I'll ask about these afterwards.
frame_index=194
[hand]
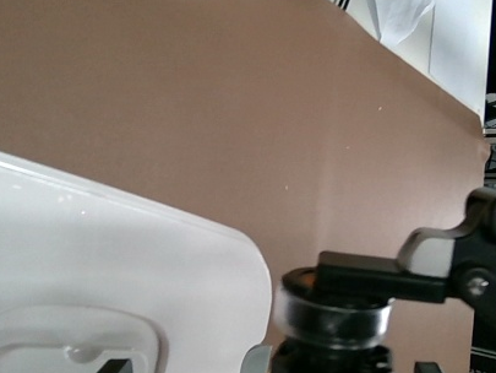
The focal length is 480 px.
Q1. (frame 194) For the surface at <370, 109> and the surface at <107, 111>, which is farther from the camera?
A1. The surface at <370, 109>

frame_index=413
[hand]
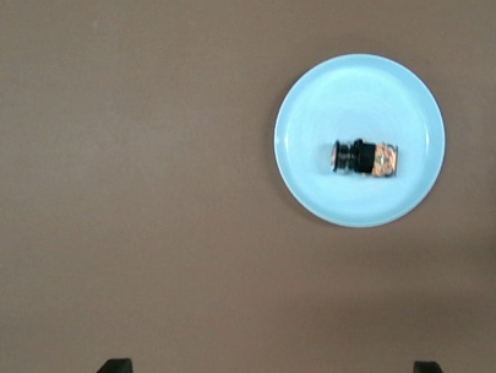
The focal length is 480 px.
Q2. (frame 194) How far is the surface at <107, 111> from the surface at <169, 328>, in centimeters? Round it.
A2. 23 cm

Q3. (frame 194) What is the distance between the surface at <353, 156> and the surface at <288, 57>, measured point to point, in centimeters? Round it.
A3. 21 cm

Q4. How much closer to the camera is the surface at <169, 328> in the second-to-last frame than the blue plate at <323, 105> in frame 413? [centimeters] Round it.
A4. 20 cm

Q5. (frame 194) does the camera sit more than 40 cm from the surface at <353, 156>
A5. Yes

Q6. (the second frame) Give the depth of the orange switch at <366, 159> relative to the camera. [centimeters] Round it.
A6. 49 cm

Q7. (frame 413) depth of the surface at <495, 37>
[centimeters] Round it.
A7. 51 cm

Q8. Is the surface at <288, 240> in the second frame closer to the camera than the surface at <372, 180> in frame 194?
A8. Yes

